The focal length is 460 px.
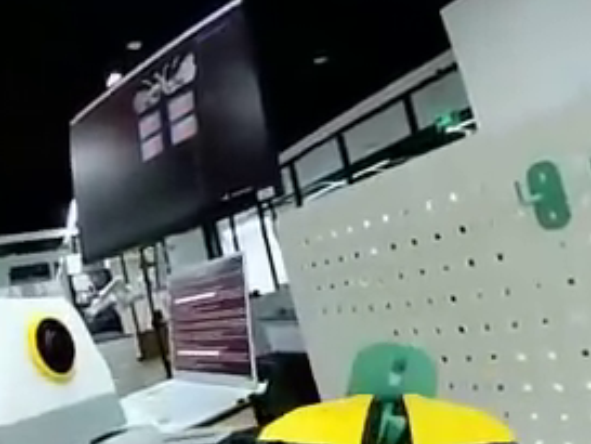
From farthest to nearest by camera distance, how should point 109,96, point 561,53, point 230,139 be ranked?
point 561,53, point 109,96, point 230,139

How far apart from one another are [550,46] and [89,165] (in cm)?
255.8

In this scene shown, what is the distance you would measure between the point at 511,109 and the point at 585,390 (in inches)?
106.58

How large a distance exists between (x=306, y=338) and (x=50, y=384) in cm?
40.7

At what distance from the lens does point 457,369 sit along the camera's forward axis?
0.346 metres

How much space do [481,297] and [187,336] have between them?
758mm

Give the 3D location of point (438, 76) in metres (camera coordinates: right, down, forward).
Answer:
(1.178, -1.217, 3.567)

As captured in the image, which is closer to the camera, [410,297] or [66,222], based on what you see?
[410,297]

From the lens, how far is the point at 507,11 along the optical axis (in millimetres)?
2489

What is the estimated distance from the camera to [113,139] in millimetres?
916

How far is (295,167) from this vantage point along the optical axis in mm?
5303

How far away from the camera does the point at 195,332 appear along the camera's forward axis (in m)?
0.921

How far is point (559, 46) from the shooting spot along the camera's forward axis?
7.382 feet

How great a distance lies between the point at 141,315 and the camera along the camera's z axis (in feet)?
15.073

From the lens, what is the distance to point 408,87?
12.759ft

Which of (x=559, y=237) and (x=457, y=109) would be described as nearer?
(x=559, y=237)

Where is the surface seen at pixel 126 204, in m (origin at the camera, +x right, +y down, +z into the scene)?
(-0.348, -0.030, 0.896)

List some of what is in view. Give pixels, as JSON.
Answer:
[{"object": "green hook", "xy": [392, 377]}]
